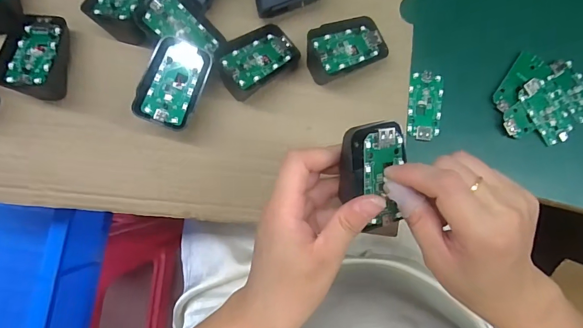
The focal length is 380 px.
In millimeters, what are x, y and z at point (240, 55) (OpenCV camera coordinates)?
(-42, -91, 316)

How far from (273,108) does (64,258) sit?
33.6 centimetres

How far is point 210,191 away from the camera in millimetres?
343

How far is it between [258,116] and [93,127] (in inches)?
5.79

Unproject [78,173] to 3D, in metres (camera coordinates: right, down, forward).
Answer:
(-0.190, 0.009, 0.347)

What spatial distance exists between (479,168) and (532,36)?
0.691ft

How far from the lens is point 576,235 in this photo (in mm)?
588

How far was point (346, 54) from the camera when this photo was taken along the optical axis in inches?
12.59

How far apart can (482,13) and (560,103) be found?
0.114m

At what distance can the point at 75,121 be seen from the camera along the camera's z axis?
0.345 m

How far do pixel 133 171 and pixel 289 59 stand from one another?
170 mm

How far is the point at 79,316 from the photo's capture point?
0.541 meters

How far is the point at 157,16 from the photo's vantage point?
31.7 centimetres

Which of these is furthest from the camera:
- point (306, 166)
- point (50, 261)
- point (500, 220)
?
point (50, 261)

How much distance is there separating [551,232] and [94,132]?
67.6cm

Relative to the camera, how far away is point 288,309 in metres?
0.221

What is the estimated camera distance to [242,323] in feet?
0.762

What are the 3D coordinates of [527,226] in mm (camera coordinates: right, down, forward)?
(140, 37, 217)

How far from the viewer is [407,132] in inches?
13.42

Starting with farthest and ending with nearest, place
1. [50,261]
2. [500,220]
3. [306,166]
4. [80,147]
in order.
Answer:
[50,261], [80,147], [306,166], [500,220]

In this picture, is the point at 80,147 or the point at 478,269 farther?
the point at 80,147

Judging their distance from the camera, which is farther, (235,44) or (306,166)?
(235,44)
